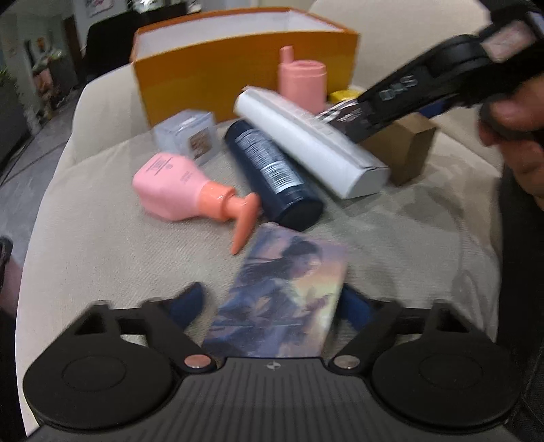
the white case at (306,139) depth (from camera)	17.5 centimetres
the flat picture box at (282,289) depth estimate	11.5 centimetres
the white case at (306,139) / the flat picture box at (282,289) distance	11.2 centimetres
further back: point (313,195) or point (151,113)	point (151,113)
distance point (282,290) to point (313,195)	6.9 centimetres
